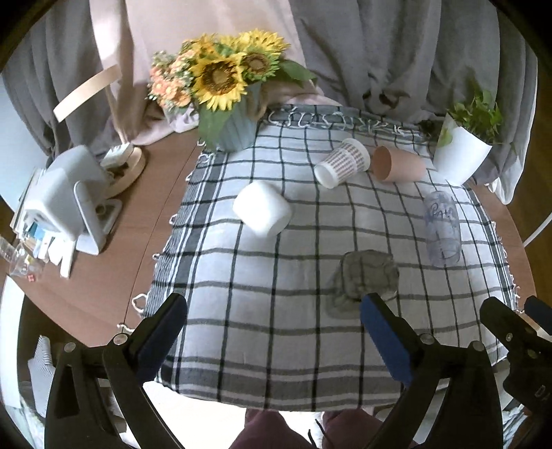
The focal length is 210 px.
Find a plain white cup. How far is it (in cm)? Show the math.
Location: (262, 209)
Edge pixels: (246, 225), (280, 192)
Apparent size = √((280 − 246)² + (225 − 192)²) = 47 px
Actual size ≈ 6.7 cm
Depth = focal length × actual size / apparent size = 210 × 6.7 / 47 = 29.9 cm
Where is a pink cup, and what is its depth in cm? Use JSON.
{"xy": [398, 164], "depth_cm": 33.2}
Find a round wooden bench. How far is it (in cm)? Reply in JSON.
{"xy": [114, 269], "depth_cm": 30.8}
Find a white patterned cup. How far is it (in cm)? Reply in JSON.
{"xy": [343, 162], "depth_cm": 33.9}
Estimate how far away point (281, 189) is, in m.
0.378
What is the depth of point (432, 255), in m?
0.264
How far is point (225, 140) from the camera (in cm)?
42.2
